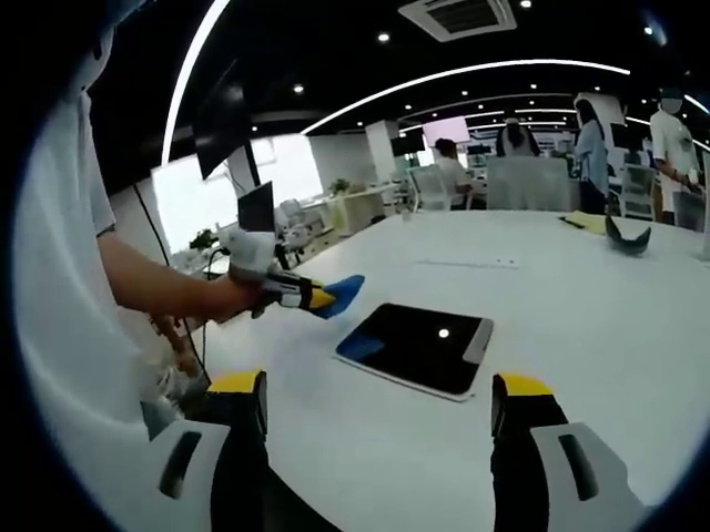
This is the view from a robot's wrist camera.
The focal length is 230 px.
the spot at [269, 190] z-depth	83.7 centimetres
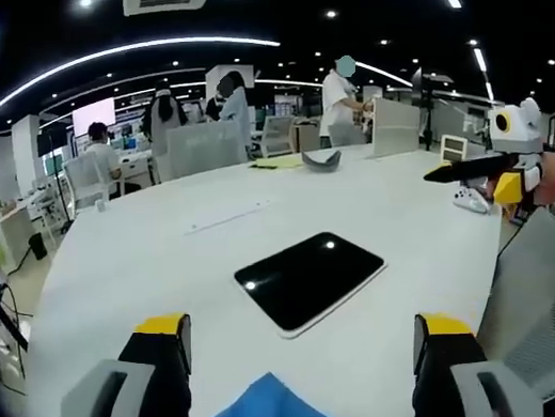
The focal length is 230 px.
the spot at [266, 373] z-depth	19.3 centimetres
